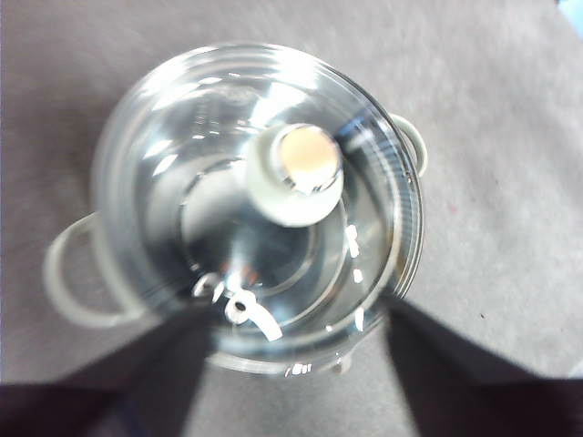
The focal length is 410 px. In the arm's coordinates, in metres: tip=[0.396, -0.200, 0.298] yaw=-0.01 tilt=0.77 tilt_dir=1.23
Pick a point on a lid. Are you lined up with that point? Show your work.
Lid: pixel (256, 201)
Spot straight below the gripper: (227, 341)
Error right in the image ≈ 0.008 m
Error up in the image ≈ 0.086 m
Image right, in the arm's axes = (cos(yaw), sin(yaw)) = (cos(-0.01), sin(-0.01)) = (1.000, -0.010)
Image up, in the arm's axes = (-sin(yaw), cos(yaw)) = (0.010, 1.000)
Move = error right · image right + error up · image up = 0.008 · (1.000, -0.010) + 0.086 · (0.010, 1.000) = (0.009, 0.086) m
New position = tip + move = (0.396, -0.200) + (0.009, 0.086) = (0.405, -0.114) m
Distance to move = √(0.009² + 0.086²) = 0.086 m
Lined up (within 0.02 m)? 0.086 ≥ 0.02, so no
